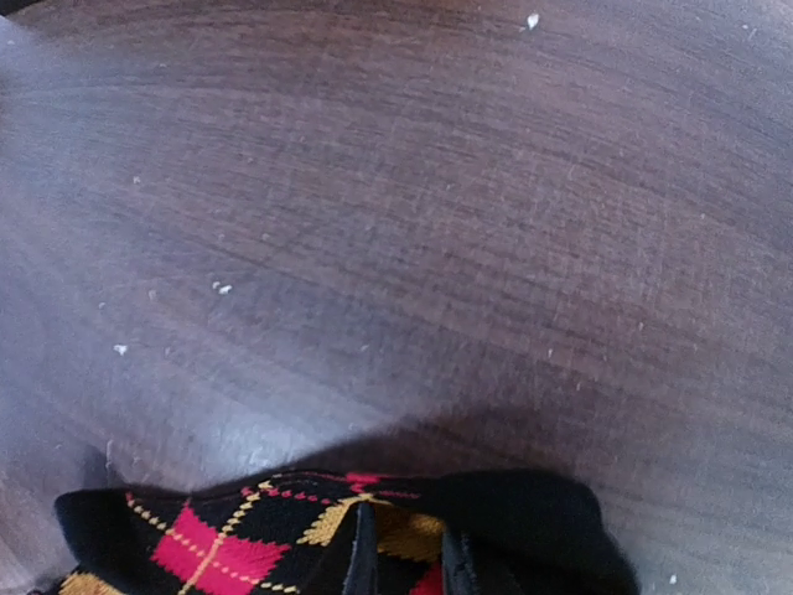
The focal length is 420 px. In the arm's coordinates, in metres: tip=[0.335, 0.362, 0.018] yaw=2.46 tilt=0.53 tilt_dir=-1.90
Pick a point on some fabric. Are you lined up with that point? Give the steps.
Fabric: at (299, 532)
Going straight down, the gripper lands at: (409, 520)
Offset right in the picture ≈ -0.029 m
Offset up in the picture ≈ -0.006 m
Picture right, in the arm's axes = (cos(yaw), sin(yaw)) = (cos(2.46), sin(2.46)) = (-0.777, 0.630)
Picture up, in the arm's axes = (-sin(yaw), cos(yaw)) = (-0.630, -0.777)
Move = offset right × picture right + offset up × picture up = -0.029 × (-0.777, 0.630) + (-0.006) × (-0.630, -0.777) = (0.026, -0.014) m
Goal = tip + move = (0.335, 0.362) + (0.026, -0.014) = (0.361, 0.348) m
Distance to move = √(0.026² + (-0.014)²) = 0.030 m
Lined up (within 0.02 m)? 0.030 ≥ 0.02, so no
